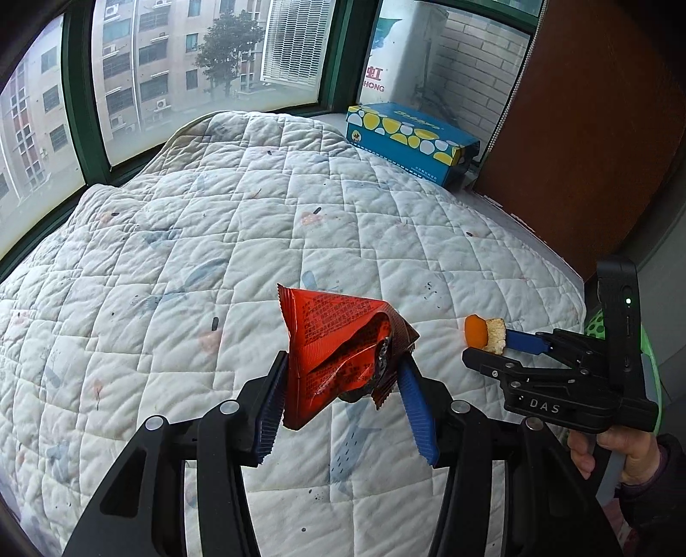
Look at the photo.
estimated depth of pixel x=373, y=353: 10 centimeters
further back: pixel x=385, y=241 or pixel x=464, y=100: pixel x=464, y=100
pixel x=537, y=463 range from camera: 5 centimeters
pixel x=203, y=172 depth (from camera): 34 centimeters
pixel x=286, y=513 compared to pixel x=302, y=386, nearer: pixel x=302, y=386
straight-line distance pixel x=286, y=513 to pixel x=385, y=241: 28 centimeters
